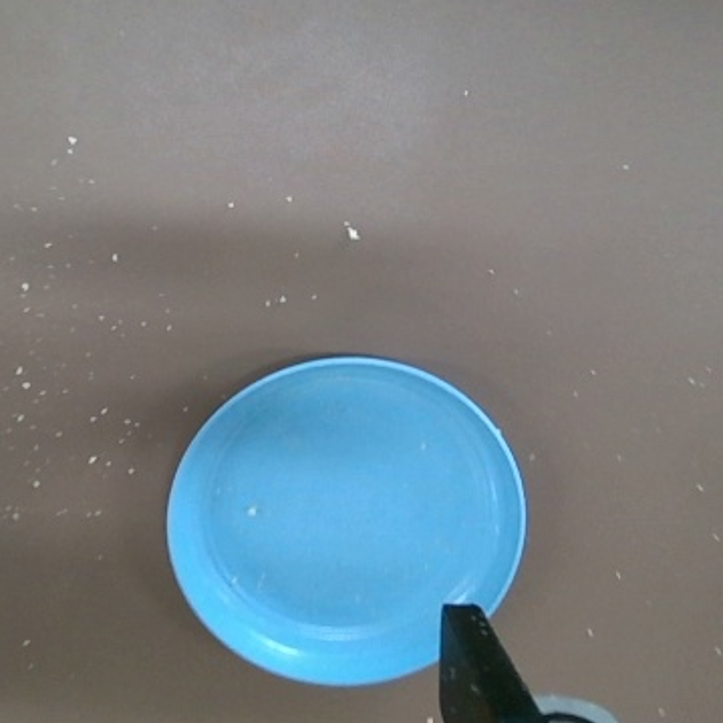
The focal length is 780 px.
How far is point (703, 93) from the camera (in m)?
0.406
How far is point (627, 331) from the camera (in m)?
0.434
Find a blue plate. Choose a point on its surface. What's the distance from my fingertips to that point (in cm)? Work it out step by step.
Where the fingertips would meet: at (213, 621), depth ~ 16.4 cm
Blue plate: at (347, 498), depth ~ 44.7 cm
Ahead = object depth - fingertip depth = 44.7 - 16.4 = 28.3 cm
Right of the fingertips ~ 5.9 cm
Down from the fingertips ~ 3.6 cm
Total distance = sqrt(ahead**2 + right**2 + down**2) = sqrt(28.3**2 + 5.9**2 + 3.6**2) = 29.1 cm
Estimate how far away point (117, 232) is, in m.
0.418
